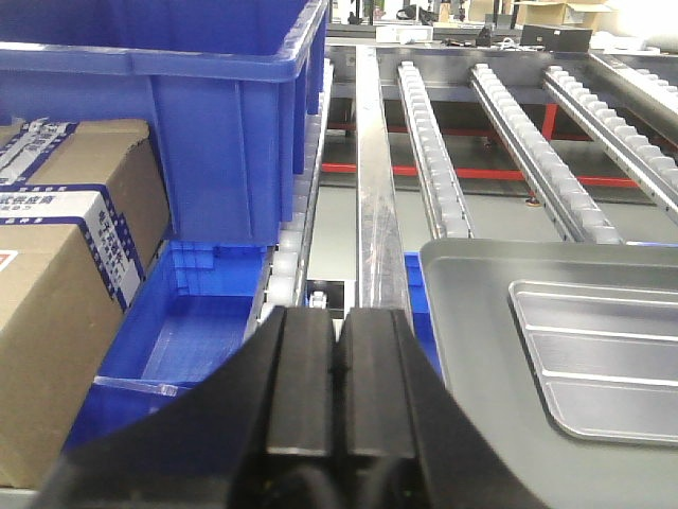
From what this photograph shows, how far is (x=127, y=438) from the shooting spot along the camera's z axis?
6.6 centimetres

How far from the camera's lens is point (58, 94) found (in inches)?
15.28

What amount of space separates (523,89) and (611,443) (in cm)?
92.4

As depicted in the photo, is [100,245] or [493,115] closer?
[100,245]

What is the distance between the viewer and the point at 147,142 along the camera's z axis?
39.8cm

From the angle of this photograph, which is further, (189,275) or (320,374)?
(189,275)

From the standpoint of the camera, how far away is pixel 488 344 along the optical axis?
0.380 meters

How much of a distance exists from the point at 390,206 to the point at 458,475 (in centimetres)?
46.9

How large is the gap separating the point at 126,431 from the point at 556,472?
29.8 centimetres

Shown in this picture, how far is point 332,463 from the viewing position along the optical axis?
76mm

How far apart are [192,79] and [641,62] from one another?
3.550 feet

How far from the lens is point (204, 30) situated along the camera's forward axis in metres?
0.775

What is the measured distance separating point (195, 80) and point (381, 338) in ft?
1.062

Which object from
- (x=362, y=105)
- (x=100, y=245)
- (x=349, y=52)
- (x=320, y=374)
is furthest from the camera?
(x=349, y=52)

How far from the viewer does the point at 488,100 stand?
0.920m

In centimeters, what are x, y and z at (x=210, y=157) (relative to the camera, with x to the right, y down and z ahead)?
(-9.3, -5.9, 42.0)

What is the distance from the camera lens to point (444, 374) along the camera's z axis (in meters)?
0.341

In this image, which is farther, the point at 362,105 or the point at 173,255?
the point at 173,255

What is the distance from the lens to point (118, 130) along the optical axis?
0.397m

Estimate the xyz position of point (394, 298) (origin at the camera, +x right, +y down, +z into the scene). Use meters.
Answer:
(0.055, 0.054, 0.419)

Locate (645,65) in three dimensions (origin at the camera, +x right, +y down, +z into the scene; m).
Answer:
(0.667, -0.346, 1.102)

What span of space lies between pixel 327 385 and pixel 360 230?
413mm

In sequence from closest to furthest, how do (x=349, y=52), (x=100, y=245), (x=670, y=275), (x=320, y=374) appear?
1. (x=320, y=374)
2. (x=100, y=245)
3. (x=670, y=275)
4. (x=349, y=52)
